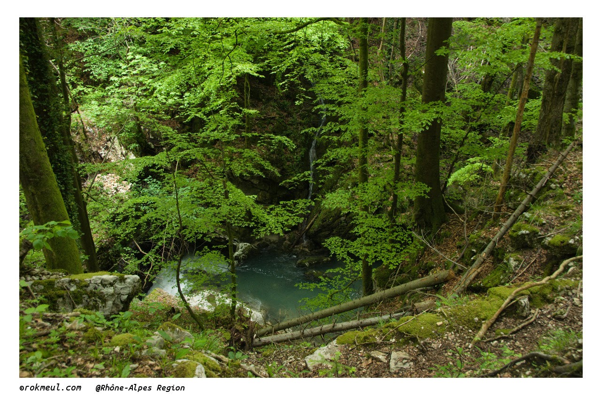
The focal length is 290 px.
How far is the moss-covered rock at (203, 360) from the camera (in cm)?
261.9
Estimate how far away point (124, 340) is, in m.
2.396
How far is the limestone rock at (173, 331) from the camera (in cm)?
313.7
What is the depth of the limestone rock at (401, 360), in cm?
282.2
